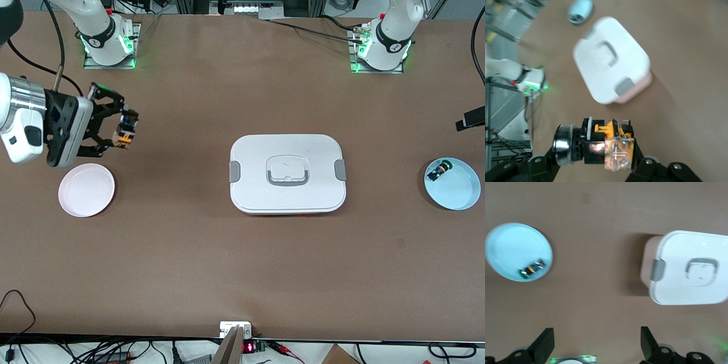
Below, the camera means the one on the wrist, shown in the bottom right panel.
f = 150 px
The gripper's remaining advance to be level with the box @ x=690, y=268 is 29.1 centimetres.
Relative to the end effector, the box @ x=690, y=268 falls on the right.
